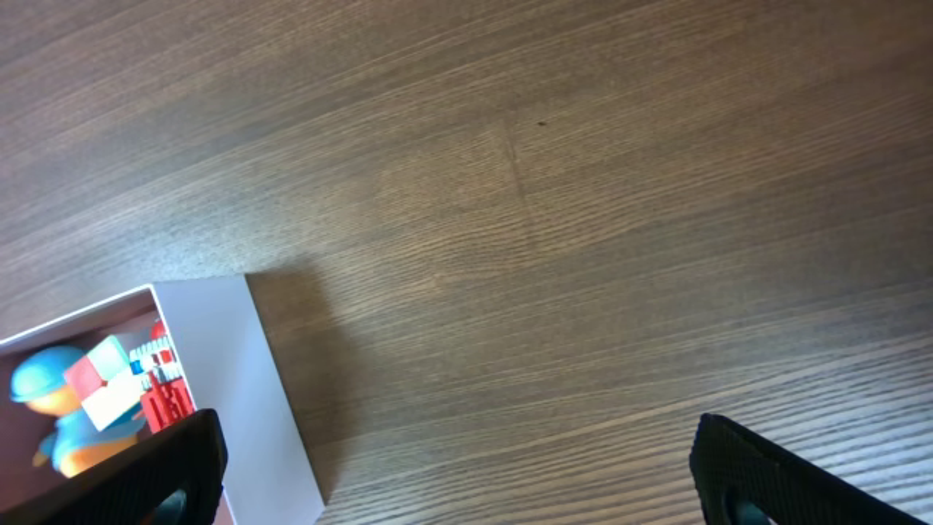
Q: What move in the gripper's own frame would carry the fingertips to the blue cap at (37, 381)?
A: Left 0.302 meters, down 0.144 meters, forward 0.192 meters
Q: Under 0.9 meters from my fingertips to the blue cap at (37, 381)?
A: Yes
